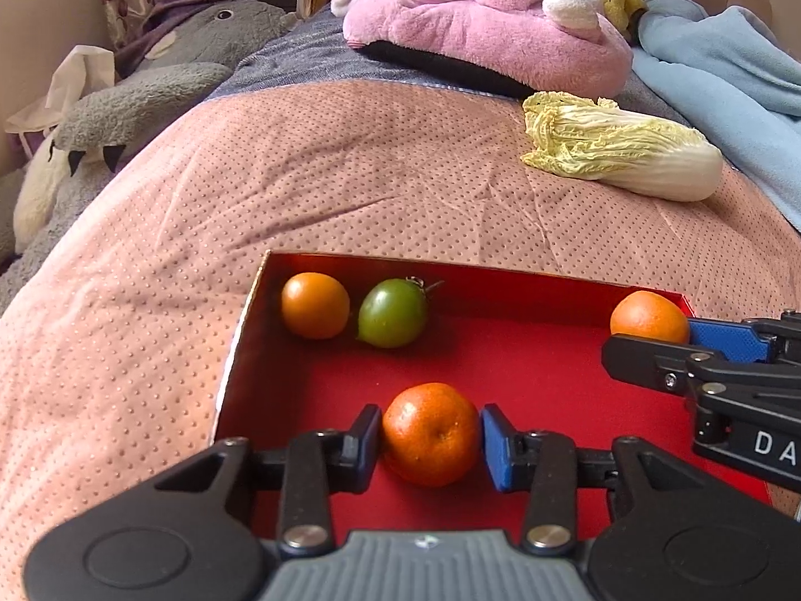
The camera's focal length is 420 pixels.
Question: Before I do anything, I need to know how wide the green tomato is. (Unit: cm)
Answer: roughly 3 cm

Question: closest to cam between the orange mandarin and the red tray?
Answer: the orange mandarin

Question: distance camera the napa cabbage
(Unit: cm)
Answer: roughly 31 cm

